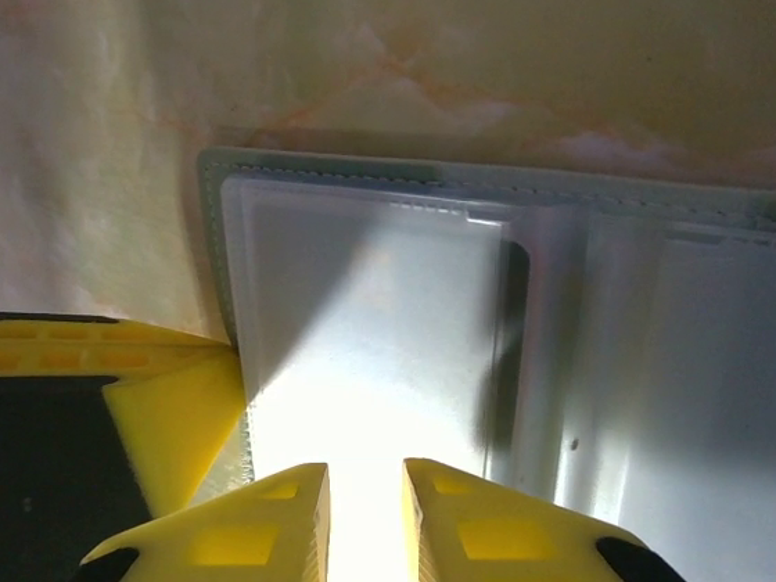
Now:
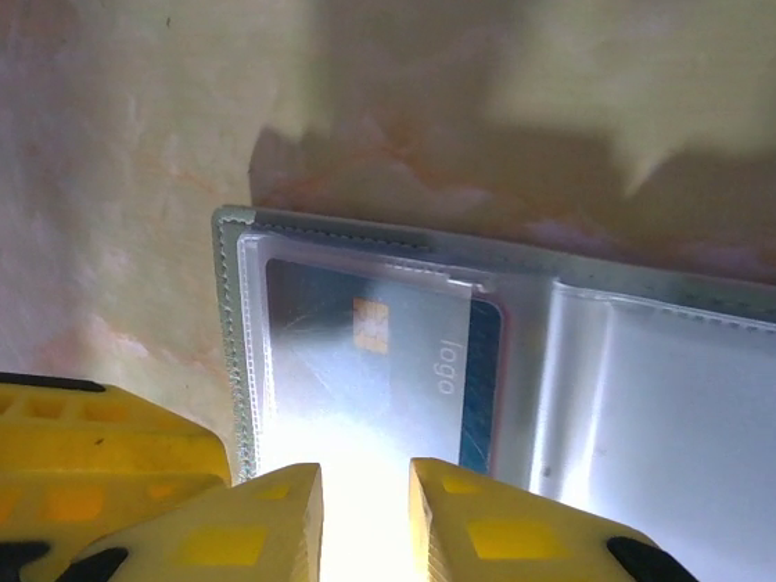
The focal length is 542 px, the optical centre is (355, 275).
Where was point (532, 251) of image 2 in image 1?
[567, 173]
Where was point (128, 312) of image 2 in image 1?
[111, 281]
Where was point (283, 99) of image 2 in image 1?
[267, 16]
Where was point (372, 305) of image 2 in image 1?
[376, 254]
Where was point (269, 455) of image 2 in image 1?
[264, 431]
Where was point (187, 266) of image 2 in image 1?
[170, 225]
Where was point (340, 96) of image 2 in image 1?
[332, 4]
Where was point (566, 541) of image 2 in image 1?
on the gripper
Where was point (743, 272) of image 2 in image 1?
out of view
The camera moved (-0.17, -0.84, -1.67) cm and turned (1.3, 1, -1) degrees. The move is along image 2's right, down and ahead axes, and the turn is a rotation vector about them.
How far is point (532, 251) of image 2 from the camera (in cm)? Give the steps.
Same point in image 1: (567, 173)
Lens distortion: small
Corrected for the turn = (567, 173) rotated by (-1.3, -1, 1) degrees = (557, 190)
Shift in y = 190 − 251 = -61 px
Pixels from centre = 190 − 275 = -85 px
Depth = (focal length × move down − pixels from centre × move ahead) ÷ shift = (542 × (-0.84) − (-85) × (-1.67)) ÷ (-61) = (-455.28 − 141.95) ÷ (-61) = -597.23 ÷ (-61) = 9.8 cm
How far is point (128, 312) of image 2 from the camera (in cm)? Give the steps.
Same point in image 1: (111, 281)
Lens distortion: small
Corrected for the turn = (111, 281) rotated by (-1.3, -1, 1) degrees = (99, 289)
Shift in x = 99 − 128 = -29 px
Pixels from centre = 99 − 355 = -256 px
Depth = (focal length × move right − pixels from centre × move ahead) ÷ shift = (542 × (-0.17) − (-256) × (-1.67)) ÷ (-29) = (-92.14 − 427.52) ÷ (-29) = -519.66 ÷ (-29) = 17.9 cm
